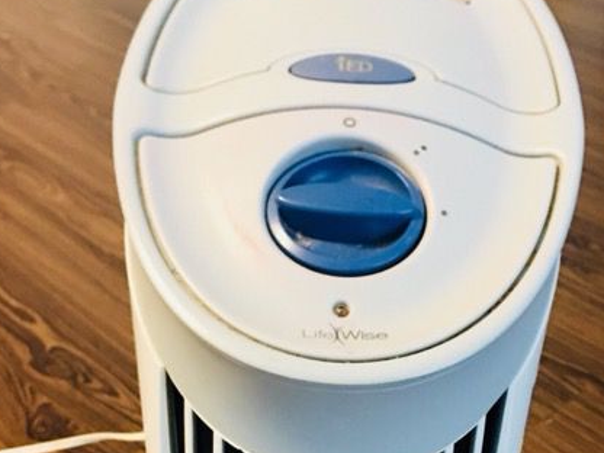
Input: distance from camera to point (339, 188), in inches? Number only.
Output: 24.3
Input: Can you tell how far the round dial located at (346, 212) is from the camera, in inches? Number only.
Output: 24.0
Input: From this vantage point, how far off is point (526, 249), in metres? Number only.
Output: 0.612
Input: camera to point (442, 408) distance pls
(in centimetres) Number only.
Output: 60.8
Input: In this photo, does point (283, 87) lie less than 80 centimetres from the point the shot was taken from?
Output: Yes.
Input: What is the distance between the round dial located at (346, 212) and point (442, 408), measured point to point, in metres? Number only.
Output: 0.075
